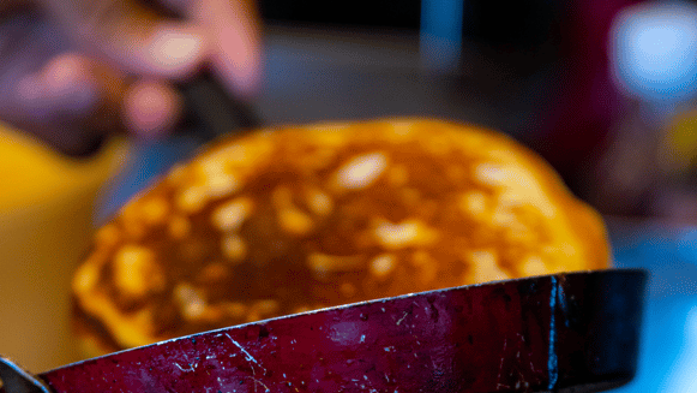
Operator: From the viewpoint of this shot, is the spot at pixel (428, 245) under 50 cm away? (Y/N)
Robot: Y
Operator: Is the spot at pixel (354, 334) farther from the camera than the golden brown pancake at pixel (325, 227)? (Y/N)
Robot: N
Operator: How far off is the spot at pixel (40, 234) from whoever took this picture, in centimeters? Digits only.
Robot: 33.6
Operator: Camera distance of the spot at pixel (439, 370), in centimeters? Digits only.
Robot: 19.8
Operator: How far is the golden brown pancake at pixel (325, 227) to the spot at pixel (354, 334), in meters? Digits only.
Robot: 0.061
